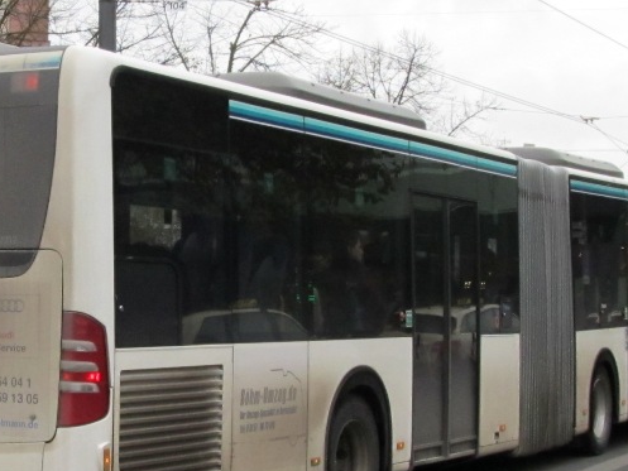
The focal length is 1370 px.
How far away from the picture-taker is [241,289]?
8151 millimetres

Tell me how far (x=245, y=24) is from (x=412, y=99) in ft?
38.0

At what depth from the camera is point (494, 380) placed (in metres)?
11.8

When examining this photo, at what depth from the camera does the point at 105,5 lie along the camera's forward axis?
14728 millimetres

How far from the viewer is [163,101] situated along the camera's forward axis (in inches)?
301

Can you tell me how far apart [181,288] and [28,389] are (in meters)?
1.07

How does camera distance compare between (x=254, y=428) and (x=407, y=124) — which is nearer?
(x=254, y=428)

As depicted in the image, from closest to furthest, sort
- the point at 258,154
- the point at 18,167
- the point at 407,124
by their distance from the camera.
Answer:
1. the point at 18,167
2. the point at 258,154
3. the point at 407,124

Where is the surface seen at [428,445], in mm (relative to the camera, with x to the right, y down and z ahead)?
(880, 1613, 10616)

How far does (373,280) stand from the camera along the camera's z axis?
978 cm

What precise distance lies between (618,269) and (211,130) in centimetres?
809

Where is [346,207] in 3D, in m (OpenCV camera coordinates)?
(0.22, -0.19, 9.48)

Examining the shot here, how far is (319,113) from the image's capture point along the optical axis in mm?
9228

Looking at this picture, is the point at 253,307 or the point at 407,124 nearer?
the point at 253,307

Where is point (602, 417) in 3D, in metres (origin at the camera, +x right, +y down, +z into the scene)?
(3.00, 1.90, 14.55)

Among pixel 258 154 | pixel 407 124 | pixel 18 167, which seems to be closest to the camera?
pixel 18 167

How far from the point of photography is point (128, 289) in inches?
284

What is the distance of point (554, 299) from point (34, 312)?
24.0 feet

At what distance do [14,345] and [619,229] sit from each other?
9482mm

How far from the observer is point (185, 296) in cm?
764

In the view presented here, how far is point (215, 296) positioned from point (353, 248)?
1.85m

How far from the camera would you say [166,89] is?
767 cm
